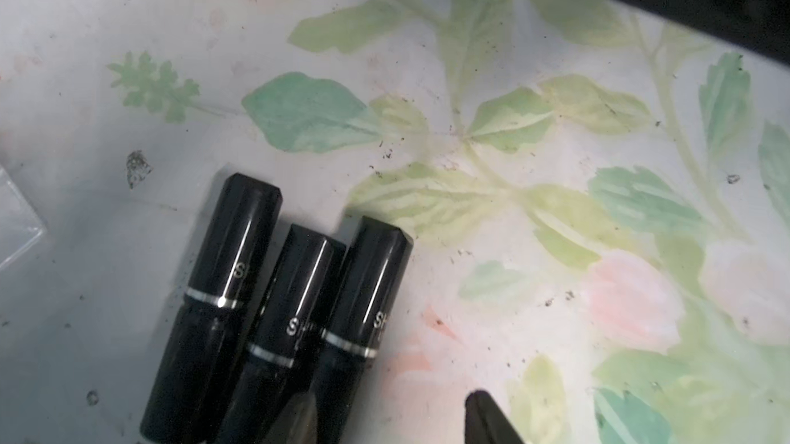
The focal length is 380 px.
How deep is the outer tube at (367, 324) relative to the fingertips, in the gripper's pointing direction? Answer in cm. Number only. Answer: 2.4
Are the gripper and the outer tube at (367, 324) aligned to within 2 cm? Answer: Yes
